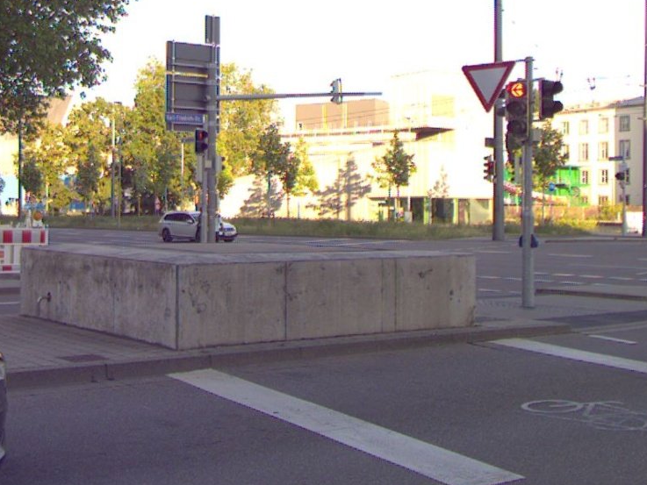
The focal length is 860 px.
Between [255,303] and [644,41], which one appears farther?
[644,41]

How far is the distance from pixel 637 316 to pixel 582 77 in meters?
34.2

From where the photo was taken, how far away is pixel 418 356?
8.25m

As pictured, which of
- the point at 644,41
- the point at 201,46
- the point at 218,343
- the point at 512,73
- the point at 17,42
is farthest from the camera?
the point at 644,41

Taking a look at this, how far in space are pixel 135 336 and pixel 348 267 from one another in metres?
2.27

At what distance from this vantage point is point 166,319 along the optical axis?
7.62 meters

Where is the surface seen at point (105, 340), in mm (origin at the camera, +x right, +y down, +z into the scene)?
(-2000, 877, 7783)

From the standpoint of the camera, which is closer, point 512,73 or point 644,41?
point 512,73

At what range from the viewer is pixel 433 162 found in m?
80.7

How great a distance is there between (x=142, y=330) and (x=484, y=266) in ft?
47.3

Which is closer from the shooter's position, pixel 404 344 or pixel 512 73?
pixel 404 344

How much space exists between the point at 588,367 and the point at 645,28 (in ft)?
142

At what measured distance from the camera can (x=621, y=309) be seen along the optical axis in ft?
40.8

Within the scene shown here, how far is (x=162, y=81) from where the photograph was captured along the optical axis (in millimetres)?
27082

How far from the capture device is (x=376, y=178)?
75.9 metres

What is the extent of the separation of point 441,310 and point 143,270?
348 centimetres

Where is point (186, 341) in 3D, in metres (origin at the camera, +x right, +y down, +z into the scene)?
(-1.22, 0.85, 7.63)

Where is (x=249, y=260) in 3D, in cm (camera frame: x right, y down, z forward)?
(-70, 17, 810)

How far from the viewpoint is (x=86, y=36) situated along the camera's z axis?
37.7 m

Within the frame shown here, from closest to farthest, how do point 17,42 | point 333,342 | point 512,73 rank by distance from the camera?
point 333,342
point 512,73
point 17,42

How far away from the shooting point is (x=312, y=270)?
8.64 meters

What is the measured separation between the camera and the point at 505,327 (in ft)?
32.9

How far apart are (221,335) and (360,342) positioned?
145 cm
